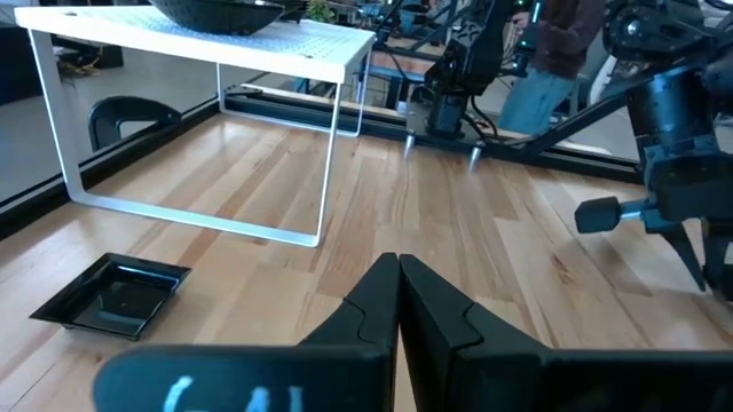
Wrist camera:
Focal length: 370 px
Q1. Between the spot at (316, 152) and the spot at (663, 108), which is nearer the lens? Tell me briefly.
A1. The spot at (663, 108), by the look of it.

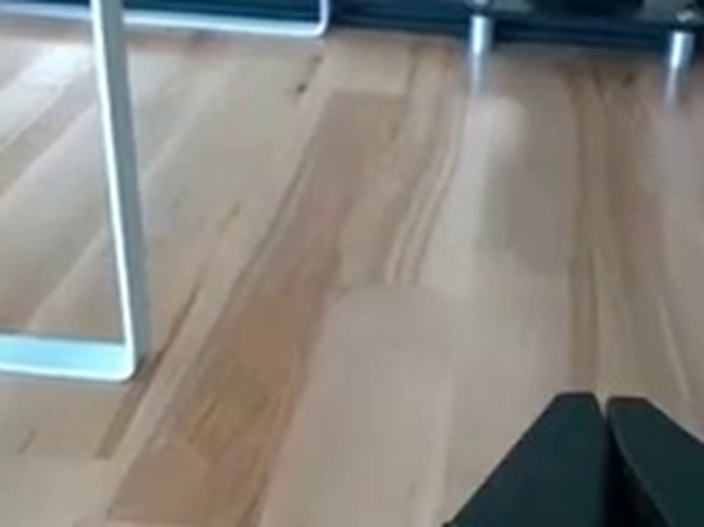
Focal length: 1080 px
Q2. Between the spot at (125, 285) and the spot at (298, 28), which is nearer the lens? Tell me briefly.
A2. The spot at (125, 285), by the look of it.

